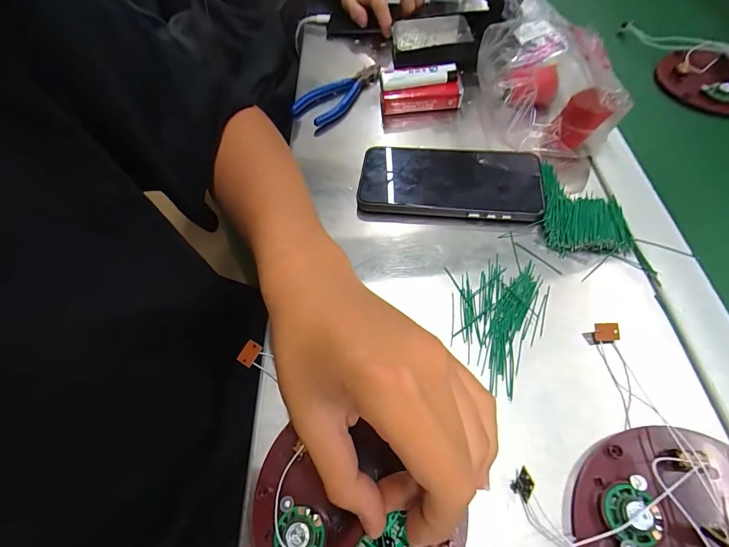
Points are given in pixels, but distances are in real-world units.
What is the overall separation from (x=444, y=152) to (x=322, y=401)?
0.912 feet

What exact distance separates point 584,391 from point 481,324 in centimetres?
7.8

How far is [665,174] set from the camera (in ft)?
1.437

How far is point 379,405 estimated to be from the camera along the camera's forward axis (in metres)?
0.151

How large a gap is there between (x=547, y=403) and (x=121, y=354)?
12.93 inches

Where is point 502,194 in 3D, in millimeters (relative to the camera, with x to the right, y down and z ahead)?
(122, -69, 325)

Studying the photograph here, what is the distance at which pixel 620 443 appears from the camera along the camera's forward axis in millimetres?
221

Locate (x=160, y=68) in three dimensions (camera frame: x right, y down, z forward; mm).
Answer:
(-135, -135, 244)

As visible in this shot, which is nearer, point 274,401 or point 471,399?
point 471,399

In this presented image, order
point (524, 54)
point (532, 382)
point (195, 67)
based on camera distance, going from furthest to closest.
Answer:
point (524, 54) → point (195, 67) → point (532, 382)

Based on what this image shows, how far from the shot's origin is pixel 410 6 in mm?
515

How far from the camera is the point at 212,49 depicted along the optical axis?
46.6 cm

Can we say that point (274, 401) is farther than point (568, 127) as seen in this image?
No

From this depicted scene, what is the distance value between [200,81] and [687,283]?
41.1cm

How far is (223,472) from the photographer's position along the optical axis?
32.7cm

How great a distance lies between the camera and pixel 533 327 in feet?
0.886

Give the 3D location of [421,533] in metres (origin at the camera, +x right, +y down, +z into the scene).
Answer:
(0.025, 0.114, 0.161)

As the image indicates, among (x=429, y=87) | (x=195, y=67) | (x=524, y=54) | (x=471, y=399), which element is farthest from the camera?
(x=429, y=87)

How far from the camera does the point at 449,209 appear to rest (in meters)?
0.322

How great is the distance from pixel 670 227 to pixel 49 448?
0.592 meters

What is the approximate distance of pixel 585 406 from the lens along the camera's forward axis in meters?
0.242

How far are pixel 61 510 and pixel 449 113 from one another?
19.92 inches

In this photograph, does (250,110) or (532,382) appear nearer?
(532,382)
